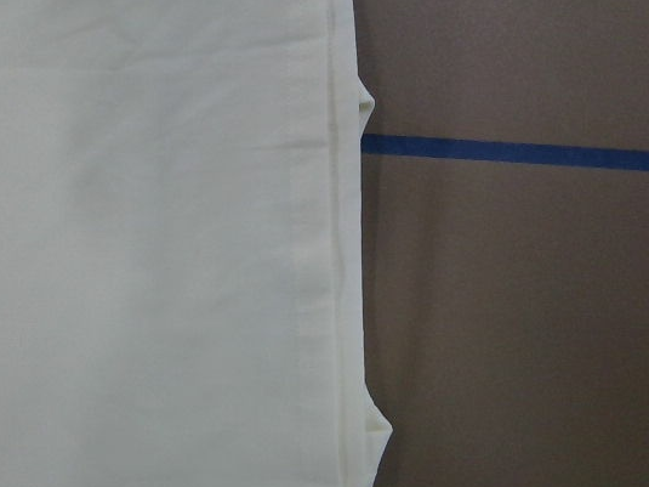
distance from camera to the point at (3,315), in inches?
11 inches
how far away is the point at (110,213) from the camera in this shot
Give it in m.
0.28 meters
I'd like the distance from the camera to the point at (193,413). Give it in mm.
283 millimeters
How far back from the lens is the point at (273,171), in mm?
279 millimeters
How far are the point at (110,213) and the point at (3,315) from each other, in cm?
7 centimeters
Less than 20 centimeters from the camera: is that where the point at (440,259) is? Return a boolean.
false
